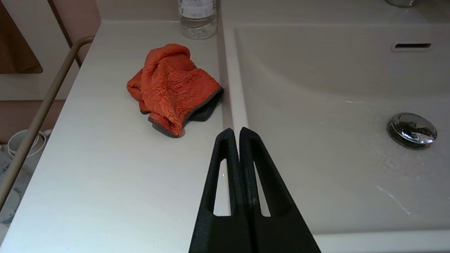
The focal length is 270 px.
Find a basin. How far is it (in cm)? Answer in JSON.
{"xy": [318, 120], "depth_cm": 42.5}
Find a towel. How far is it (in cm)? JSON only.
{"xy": [175, 88], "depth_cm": 32.3}
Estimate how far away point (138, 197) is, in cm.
28.1
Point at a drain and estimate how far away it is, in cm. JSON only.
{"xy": [412, 129], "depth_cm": 41.3}
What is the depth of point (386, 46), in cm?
42.2
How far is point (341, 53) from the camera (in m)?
0.429
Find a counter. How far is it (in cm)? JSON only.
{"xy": [116, 181], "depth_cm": 29.2}
